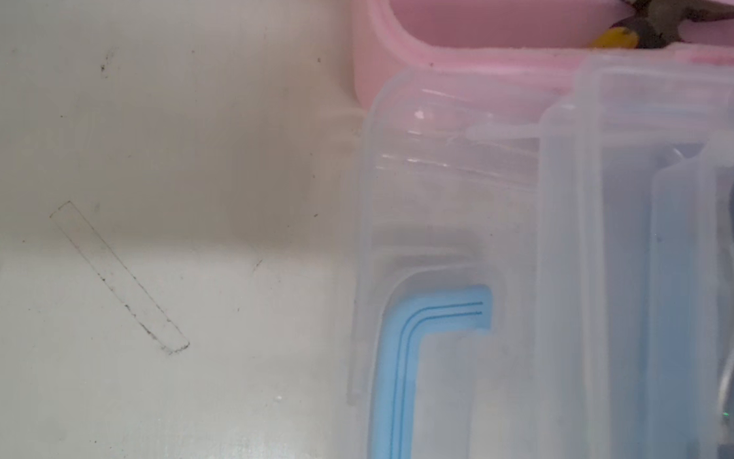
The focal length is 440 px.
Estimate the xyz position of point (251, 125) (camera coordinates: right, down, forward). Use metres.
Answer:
(-0.060, -0.050, 0.222)

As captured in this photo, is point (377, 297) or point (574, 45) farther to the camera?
point (574, 45)

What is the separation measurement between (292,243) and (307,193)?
25 millimetres

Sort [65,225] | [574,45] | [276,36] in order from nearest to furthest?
[65,225]
[276,36]
[574,45]

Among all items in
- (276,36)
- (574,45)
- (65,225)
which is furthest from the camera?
(574,45)

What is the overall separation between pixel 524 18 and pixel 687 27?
93 millimetres

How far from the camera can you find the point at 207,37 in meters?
0.221

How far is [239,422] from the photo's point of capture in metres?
0.209

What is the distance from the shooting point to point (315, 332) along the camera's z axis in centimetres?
22.0

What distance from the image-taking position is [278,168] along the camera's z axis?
8.79 inches

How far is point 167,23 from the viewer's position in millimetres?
217

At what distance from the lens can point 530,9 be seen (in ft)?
0.840

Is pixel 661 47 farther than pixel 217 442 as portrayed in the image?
Yes

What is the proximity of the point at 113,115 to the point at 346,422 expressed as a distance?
18.7 centimetres

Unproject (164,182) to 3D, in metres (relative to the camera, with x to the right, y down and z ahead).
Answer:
(-0.103, -0.022, 0.211)

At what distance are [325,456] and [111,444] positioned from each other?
0.105 meters

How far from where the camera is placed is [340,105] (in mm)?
232

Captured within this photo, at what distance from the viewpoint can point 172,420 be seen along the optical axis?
0.663ft

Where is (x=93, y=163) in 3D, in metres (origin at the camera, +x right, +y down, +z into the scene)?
(-0.137, -0.031, 0.204)

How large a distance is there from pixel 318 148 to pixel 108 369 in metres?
0.147

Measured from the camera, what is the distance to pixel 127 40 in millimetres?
212

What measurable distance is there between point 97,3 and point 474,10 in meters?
0.198
